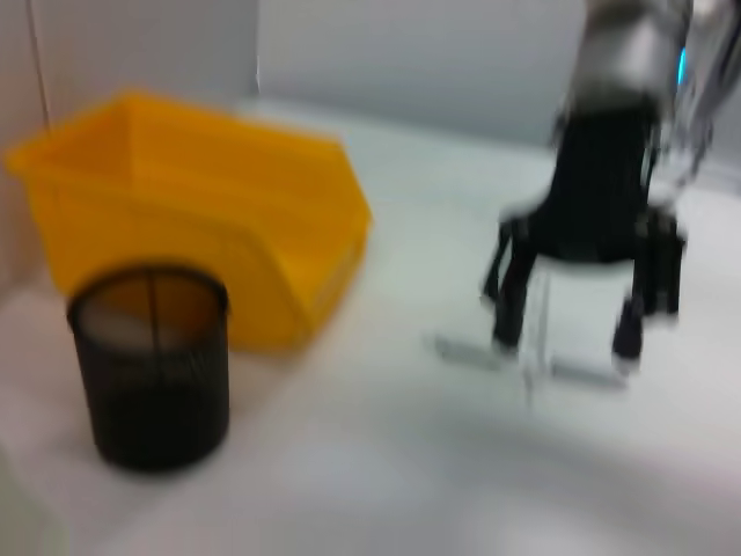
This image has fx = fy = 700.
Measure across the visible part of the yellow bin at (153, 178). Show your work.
Physical size ≈ 23.9 cm
Edge pixels: (25, 181), (358, 261)
Apparent size = √((358 - 25)² + (261 - 181)²) = 342 px
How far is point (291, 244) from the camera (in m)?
0.58
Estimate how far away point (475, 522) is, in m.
0.40
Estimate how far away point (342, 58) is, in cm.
89.6
